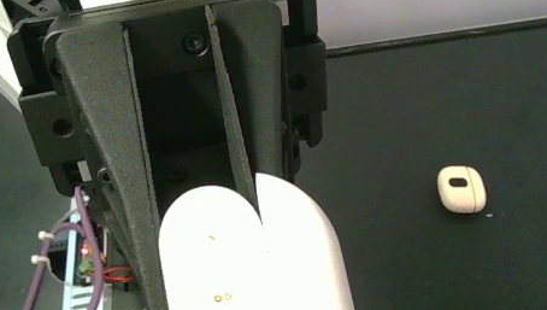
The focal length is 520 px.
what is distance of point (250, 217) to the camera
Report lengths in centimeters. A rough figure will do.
Roughly 13 centimeters.
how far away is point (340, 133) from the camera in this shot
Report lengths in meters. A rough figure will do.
I'd estimate 0.63 meters.
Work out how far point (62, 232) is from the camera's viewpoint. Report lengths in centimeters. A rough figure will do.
Point (62, 232) sits about 54 centimeters away.
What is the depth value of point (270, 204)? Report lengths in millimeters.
Point (270, 204) sits about 131 millimeters away.
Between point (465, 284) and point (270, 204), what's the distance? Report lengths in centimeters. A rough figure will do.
They're about 43 centimeters apart.
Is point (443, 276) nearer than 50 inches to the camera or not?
yes
